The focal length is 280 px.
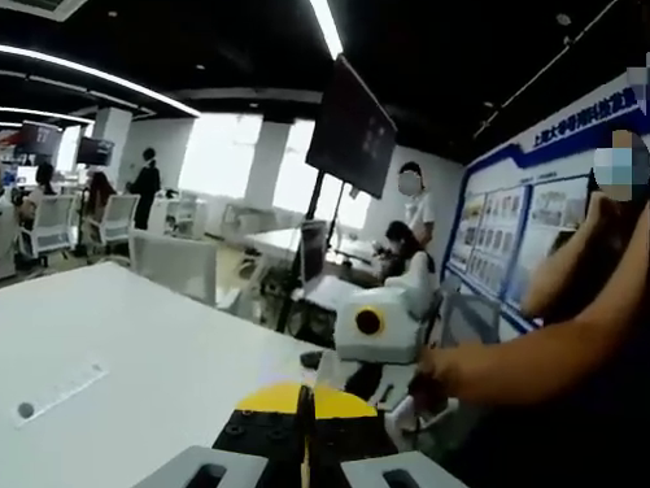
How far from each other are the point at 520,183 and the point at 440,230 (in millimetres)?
2037

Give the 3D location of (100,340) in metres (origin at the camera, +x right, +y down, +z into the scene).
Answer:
(-0.543, 0.231, 0.471)

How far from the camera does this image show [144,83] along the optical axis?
316.4 centimetres

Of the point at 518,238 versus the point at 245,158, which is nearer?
the point at 518,238

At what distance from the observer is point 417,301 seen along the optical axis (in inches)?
9.07

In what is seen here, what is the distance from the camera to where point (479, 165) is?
3.323 metres

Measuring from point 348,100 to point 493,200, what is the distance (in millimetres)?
2613

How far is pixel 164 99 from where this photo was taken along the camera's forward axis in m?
3.600

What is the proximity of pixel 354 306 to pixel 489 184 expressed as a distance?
3.369 metres

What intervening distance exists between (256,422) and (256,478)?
0.029 m

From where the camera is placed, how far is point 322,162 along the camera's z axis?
0.746 meters

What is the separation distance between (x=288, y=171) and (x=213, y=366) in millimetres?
4385

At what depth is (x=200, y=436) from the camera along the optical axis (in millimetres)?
352

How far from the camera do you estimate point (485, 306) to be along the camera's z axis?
4.140 ft

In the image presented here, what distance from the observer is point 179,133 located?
474.6cm

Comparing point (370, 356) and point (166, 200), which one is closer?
point (370, 356)

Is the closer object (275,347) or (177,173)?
(275,347)

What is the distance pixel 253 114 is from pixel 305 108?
1.084 m

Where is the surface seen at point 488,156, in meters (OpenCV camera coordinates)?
(2.172, -1.169, 3.042)

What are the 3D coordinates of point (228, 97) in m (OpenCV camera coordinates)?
(-1.587, -2.507, 3.998)

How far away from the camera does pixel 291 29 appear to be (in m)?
2.162

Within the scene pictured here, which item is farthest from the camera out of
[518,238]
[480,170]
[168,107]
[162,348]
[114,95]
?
[168,107]

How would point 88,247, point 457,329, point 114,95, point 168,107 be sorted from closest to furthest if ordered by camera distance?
point 457,329
point 88,247
point 114,95
point 168,107
